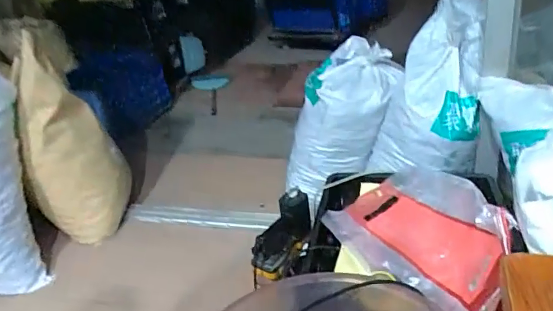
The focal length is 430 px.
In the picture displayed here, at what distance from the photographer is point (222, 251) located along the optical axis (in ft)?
4.712

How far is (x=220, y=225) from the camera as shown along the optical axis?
1.498m

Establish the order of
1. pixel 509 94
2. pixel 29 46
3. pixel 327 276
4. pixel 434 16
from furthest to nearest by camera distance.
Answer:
pixel 29 46 → pixel 434 16 → pixel 509 94 → pixel 327 276

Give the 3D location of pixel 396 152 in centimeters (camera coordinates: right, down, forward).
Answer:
(32.7, -0.7, 112.6)

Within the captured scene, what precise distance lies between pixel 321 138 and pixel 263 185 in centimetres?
67.1

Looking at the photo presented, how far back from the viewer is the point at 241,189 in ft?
6.365

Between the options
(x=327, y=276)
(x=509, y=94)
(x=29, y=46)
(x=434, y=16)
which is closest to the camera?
(x=327, y=276)

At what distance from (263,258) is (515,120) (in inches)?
27.86

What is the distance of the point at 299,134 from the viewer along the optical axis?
135.1cm

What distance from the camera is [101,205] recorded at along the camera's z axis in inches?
61.10

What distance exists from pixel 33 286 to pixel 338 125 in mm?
1007

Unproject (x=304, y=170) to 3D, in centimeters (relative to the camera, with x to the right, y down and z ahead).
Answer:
(9.2, 4.6, 135.4)

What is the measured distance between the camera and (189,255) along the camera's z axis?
4.776ft

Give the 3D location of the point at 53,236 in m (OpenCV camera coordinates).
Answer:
(-0.715, 0.260, 1.510)

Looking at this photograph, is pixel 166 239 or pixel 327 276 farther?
pixel 166 239

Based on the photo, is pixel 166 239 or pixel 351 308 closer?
pixel 351 308

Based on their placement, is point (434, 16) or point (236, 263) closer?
point (434, 16)

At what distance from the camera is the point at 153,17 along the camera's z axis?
265.1 centimetres

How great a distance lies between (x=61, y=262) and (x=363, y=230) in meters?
1.032

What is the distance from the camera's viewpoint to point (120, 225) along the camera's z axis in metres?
1.582

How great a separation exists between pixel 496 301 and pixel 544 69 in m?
0.900

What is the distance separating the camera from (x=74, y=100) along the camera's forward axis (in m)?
1.491

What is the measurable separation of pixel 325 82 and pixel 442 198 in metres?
0.536
